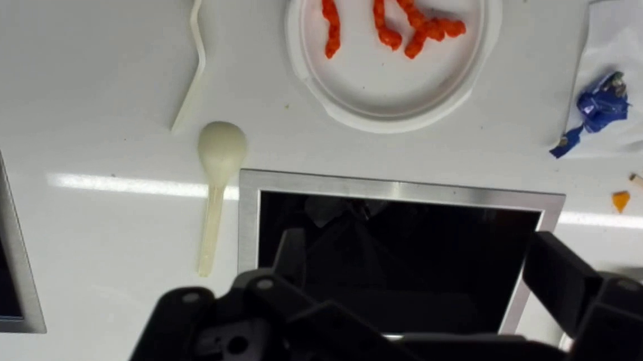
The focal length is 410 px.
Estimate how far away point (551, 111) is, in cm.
33.3
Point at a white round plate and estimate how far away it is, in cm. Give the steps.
Location: (386, 93)
Endpoints: (292, 66), (482, 66)
Size in pixels = 482 − 292 = 190 px
Physical size ≈ 14.4 cm
Depth = focal length × physical size ÷ size in pixels = 410 × 14.4 ÷ 190 = 31.1 cm
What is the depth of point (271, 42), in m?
0.299
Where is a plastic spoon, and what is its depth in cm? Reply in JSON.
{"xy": [222, 139], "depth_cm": 32.3}
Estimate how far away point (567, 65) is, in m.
0.318
